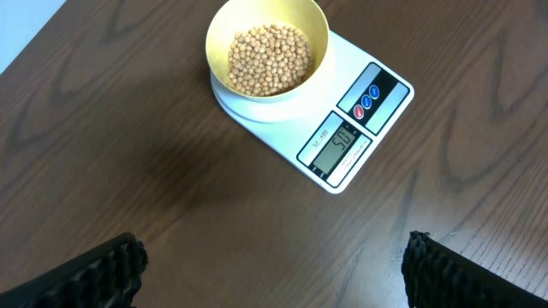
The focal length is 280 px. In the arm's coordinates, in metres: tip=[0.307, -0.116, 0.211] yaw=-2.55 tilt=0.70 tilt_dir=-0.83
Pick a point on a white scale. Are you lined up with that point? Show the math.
White scale: pixel (326, 127)
Where the gripper would land if lowered vertically: (299, 231)
Error right in the picture ~ 0.032 m
Error up in the picture ~ 0.111 m
Picture right, in the arm's axes = (cos(yaw), sin(yaw)) = (cos(-2.55), sin(-2.55)) = (-0.830, -0.558)
Picture up, in the arm's axes = (-sin(yaw), cos(yaw)) = (0.558, -0.830)
Move = error right * picture right + error up * picture up = 0.032 * (-0.830, -0.558) + 0.111 * (0.558, -0.830) = (0.035, -0.110) m
Goal = tip + move = (0.307, -0.116) + (0.035, -0.110) = (0.342, -0.226) m
Distance to move = sqrt(0.035**2 + (-0.110)**2) = 0.115 m
Lined up (within 0.02 m)? 0.115 >= 0.02, so no
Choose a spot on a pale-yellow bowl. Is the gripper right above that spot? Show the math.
Pale-yellow bowl: pixel (242, 14)
Where the gripper would land if lowered vertically: (299, 231)
Error right in the picture ~ -0.053 m
Error up in the picture ~ 0.222 m
Picture right, in the arm's axes = (cos(yaw), sin(yaw)) = (cos(-2.55), sin(-2.55)) = (-0.830, -0.558)
Picture up, in the arm's axes = (-sin(yaw), cos(yaw)) = (0.558, -0.830)
Move = error right * picture right + error up * picture up = -0.053 * (-0.830, -0.558) + 0.222 * (0.558, -0.830) = (0.168, -0.155) m
Goal = tip + move = (0.307, -0.116) + (0.168, -0.155) = (0.475, -0.271) m
Distance to move = sqrt(0.168**2 + (-0.155)**2) = 0.229 m
Lined up (within 0.02 m)? 0.229 >= 0.02, so no
